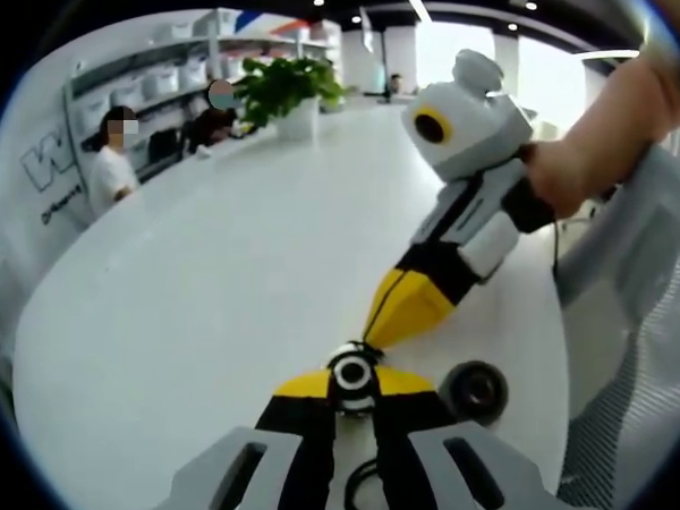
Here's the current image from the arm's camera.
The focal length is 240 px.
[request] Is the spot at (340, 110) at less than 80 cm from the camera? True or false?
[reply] false
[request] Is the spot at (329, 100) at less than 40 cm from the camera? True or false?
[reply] false
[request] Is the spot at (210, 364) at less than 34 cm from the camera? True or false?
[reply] true
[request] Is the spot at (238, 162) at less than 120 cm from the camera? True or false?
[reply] true
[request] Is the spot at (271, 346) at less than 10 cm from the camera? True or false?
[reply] false
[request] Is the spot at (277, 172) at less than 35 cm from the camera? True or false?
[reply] false
